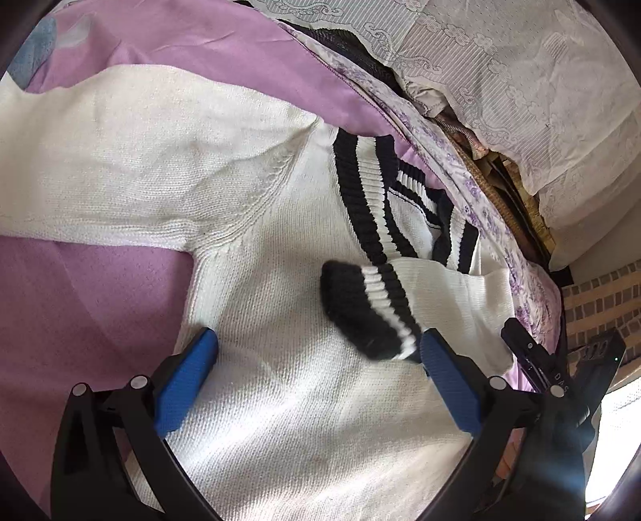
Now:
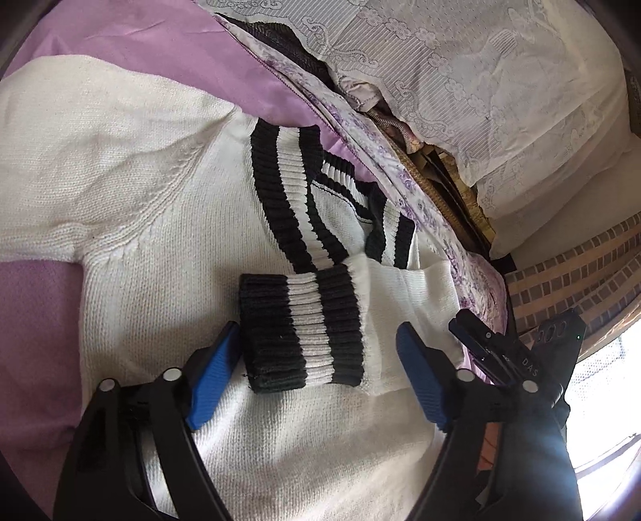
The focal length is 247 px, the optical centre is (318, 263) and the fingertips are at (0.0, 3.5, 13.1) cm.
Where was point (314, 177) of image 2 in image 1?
[390, 185]
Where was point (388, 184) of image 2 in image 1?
[455, 191]
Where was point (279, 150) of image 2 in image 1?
[359, 158]
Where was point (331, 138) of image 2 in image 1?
[403, 146]
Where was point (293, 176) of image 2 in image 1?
[372, 184]
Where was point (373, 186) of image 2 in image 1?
[442, 193]
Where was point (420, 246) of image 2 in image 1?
[482, 253]
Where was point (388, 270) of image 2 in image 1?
[451, 274]
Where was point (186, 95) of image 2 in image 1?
[272, 106]
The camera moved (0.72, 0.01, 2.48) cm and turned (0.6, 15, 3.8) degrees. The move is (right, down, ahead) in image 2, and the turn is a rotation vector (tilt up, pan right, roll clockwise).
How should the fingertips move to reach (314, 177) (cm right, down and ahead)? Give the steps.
Same point in image 1: (390, 185)
Lens distortion: too large to triangulate
Depth ≈ 20.3 cm
Right of the camera ≈ -0.4 cm
Down from the camera ≈ -7.3 cm
Offset = (right, down, depth) − fingertips = (-0.4, -7.3, 20.3) − (0.0, 3.5, 13.1) = (-0.4, -10.8, 7.2) cm
Would the fingertips close on that exact spot? no
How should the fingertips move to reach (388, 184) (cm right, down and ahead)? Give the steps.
Same point in image 1: (455, 191)
Lens distortion: too large to triangulate
Depth ≈ 33.2 cm
Right of the camera ≈ 10.0 cm
Down from the camera ≈ -11.3 cm
Offset = (right, down, depth) − fingertips = (10.0, -11.3, 33.2) − (0.0, 3.5, 13.1) = (10.0, -14.8, 20.1) cm
Would the fingertips close on that exact spot? no
